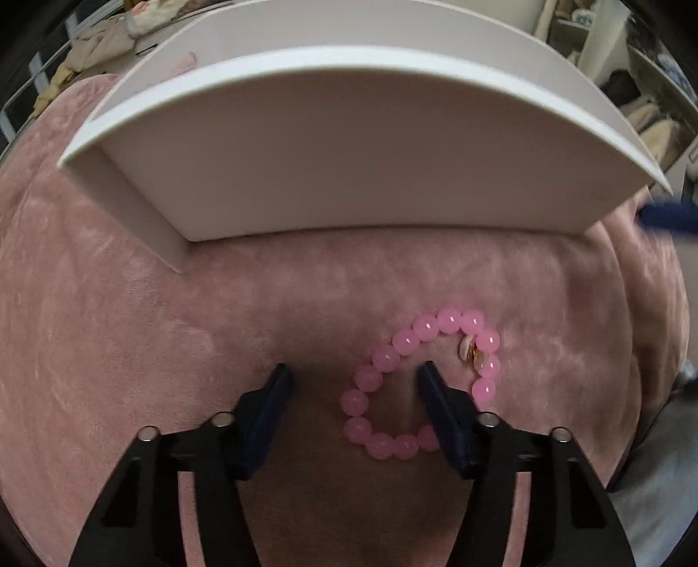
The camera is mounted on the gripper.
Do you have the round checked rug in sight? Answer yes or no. No.
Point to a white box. (349,174)
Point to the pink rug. (131,327)
